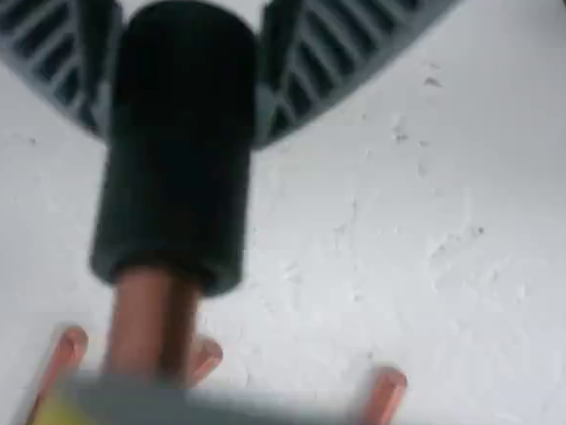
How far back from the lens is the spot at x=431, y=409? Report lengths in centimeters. Somewhere near 21.4 cm.
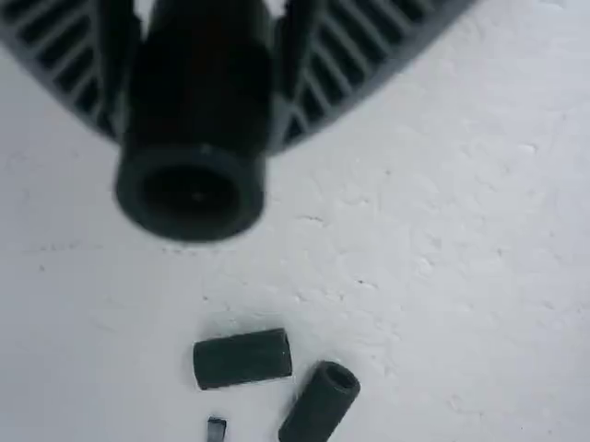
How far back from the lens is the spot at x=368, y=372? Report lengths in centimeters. Somewhere near 24.5 cm.
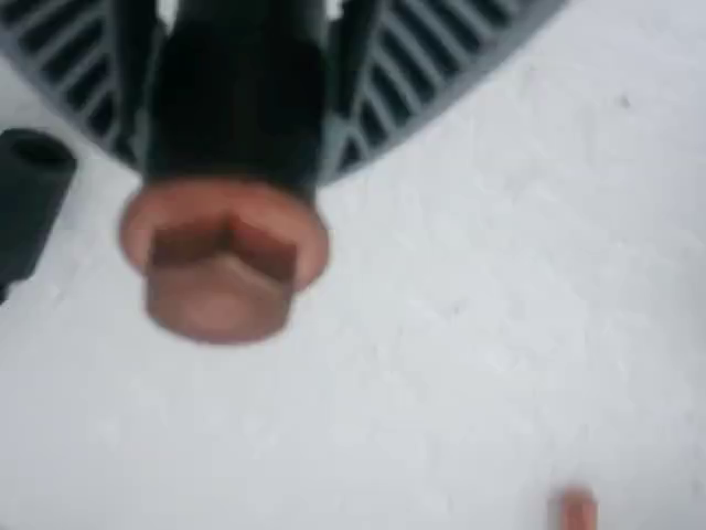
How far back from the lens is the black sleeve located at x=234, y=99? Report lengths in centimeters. Somewhere near 10.5 cm.
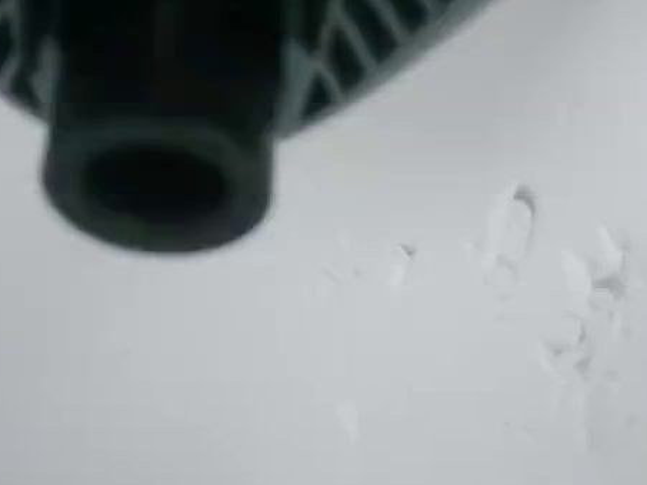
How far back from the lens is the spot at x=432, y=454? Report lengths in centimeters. Somewhere near 24.2 cm.
